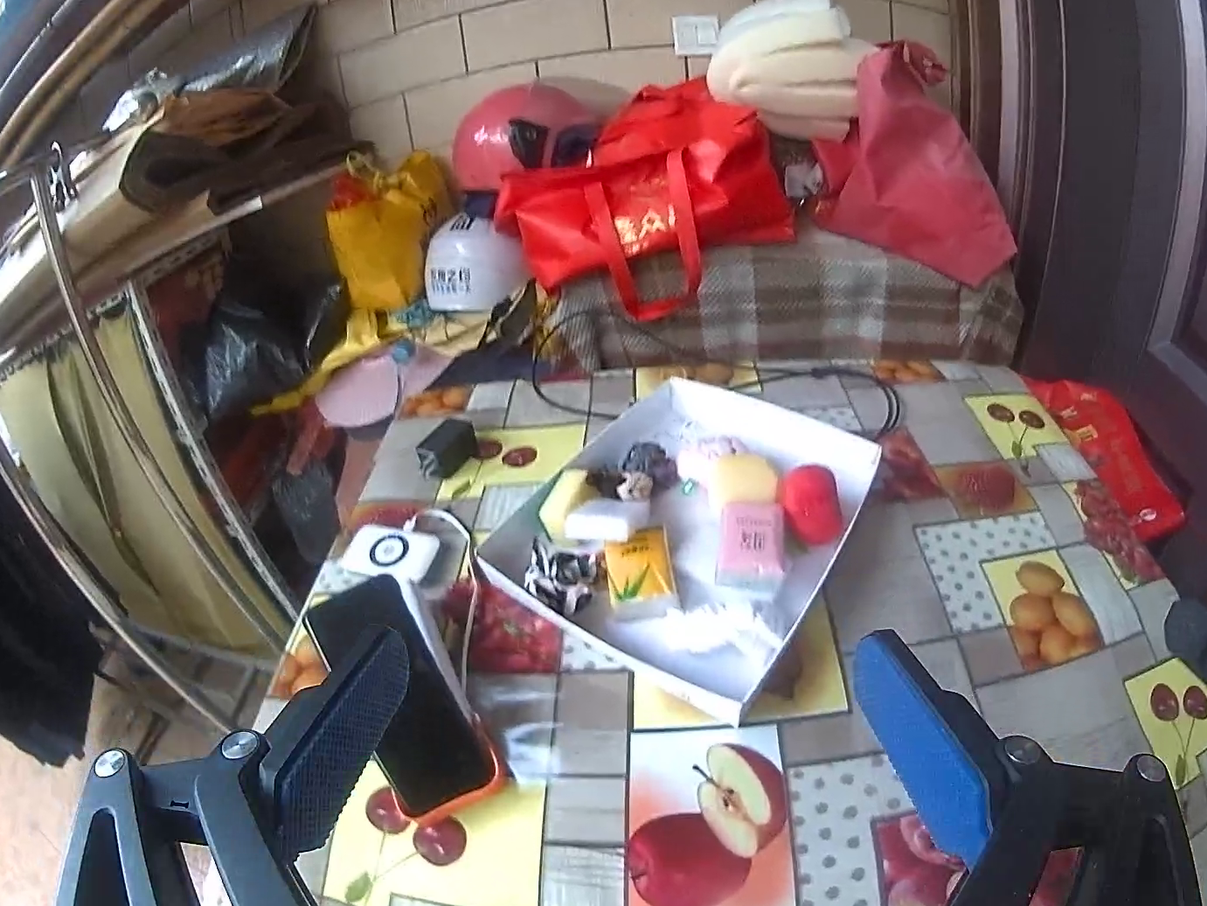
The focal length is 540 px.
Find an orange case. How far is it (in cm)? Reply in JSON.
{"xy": [441, 740], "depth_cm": 30.9}
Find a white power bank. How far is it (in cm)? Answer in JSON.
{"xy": [392, 554], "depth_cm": 47.4}
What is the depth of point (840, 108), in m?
0.609
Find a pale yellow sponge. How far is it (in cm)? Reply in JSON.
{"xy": [741, 477], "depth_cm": 45.6}
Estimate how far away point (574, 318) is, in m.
0.777
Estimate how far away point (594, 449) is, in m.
0.527
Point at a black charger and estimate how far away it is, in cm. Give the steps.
Position in the image: (447, 448)
Edge pixels: (420, 470), (474, 427)
Size in the image = sqrt((474 - 420)**2 + (470 - 427)**2) = 69 px
Real size ~ 7.8 cm
Distance = focal length * real size / size in the image = 540 * 7.8 / 69 = 61.0 cm
